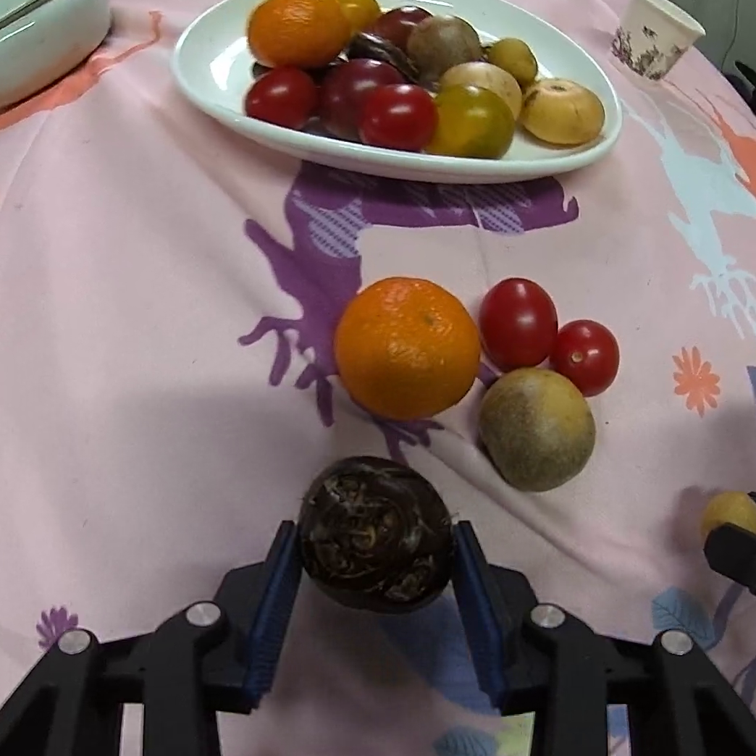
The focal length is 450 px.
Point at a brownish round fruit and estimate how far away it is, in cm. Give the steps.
Location: (375, 538)
Edge pixels: (299, 534), (452, 534)
Size in the image = 452 - 299 = 153 px
Real size ~ 3.9 cm
Distance = focal length * real size / size in the image = 450 * 3.9 / 153 = 11.5 cm
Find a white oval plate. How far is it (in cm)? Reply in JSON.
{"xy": [214, 61], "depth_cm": 17.7}
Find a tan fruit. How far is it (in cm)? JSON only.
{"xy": [560, 109], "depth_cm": 16.3}
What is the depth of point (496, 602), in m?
0.083
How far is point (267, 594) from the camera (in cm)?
8.7
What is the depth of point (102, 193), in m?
0.162
